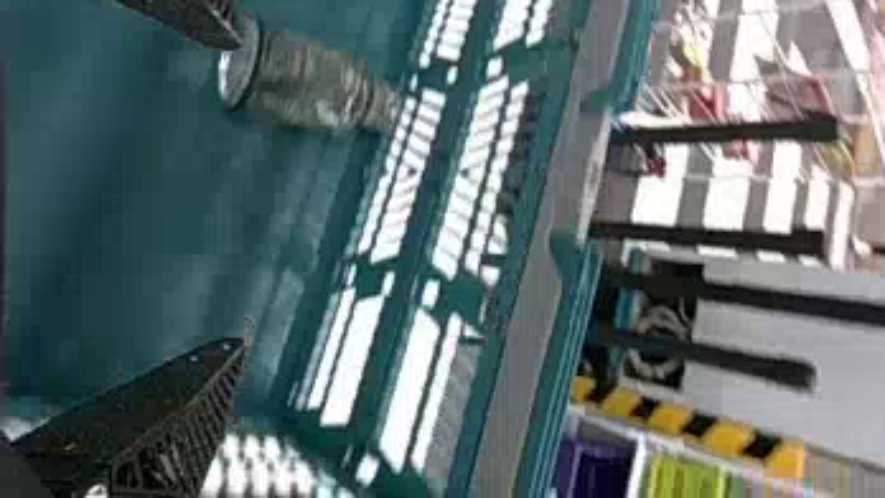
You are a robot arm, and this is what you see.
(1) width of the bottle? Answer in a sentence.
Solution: The real width of the bottle is roughly 0.066 meters.
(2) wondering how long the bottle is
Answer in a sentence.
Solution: The length of the bottle is about 0.146 meters.
